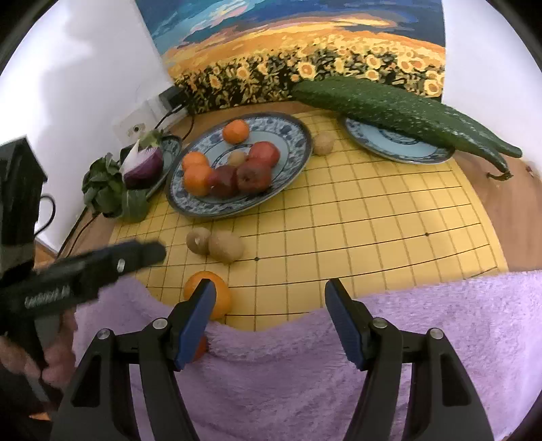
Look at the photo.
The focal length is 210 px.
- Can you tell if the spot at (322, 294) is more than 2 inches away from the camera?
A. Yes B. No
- A
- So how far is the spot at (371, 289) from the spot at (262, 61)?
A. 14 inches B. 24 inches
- A
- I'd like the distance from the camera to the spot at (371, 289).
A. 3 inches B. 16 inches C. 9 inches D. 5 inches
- D
